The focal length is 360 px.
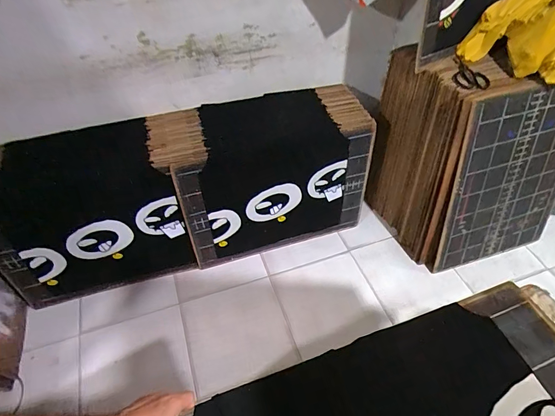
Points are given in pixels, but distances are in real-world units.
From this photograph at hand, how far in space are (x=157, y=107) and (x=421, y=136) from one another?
1.054 meters

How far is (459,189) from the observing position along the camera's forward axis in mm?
1394

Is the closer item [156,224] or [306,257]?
[156,224]

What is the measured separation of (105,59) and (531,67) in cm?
143.1

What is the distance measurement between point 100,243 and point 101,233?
5.5 centimetres

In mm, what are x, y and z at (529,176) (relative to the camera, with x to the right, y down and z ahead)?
(1029, -131, 1470)

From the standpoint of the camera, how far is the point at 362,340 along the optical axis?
65.1 centimetres

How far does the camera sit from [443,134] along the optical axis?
4.325ft

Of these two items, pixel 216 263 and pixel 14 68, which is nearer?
pixel 14 68

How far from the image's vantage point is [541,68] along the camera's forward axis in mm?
1187

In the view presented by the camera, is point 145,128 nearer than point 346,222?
Yes

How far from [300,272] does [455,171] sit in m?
0.765

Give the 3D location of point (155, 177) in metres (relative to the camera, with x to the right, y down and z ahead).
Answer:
(-0.436, -0.110, 1.290)

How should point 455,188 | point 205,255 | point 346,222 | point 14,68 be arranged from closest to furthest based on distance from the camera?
point 14,68 < point 455,188 < point 205,255 < point 346,222

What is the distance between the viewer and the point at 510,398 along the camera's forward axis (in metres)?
0.585

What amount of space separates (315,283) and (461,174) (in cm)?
73.6

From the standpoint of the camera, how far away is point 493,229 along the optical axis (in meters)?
1.596

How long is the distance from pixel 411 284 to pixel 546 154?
2.488ft

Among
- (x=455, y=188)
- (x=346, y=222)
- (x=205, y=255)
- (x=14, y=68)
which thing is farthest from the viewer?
(x=346, y=222)

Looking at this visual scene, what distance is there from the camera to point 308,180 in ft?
4.921

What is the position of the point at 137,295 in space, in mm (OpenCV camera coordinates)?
(-619, 387, 1590)

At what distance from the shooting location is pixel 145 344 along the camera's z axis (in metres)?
1.451

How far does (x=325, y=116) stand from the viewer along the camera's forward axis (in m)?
1.472
